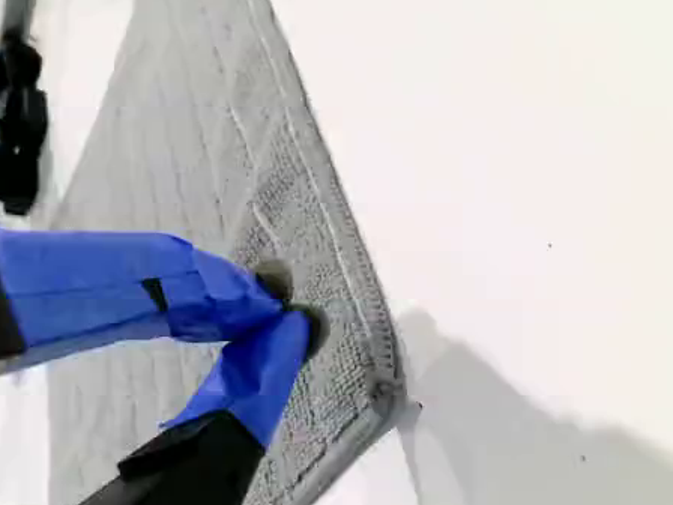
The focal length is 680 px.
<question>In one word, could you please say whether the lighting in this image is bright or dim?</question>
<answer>Bright</answer>
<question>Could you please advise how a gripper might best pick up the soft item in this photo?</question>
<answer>Pinch it gently near a corner.</answer>
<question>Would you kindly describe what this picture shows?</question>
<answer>A gripper with blue-covered fingers is positioned over a grey towel with a stitched edge, lying on a white surface.</answer>
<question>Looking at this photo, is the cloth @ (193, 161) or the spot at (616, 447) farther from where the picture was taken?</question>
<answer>The cloth @ (193, 161).</answer>
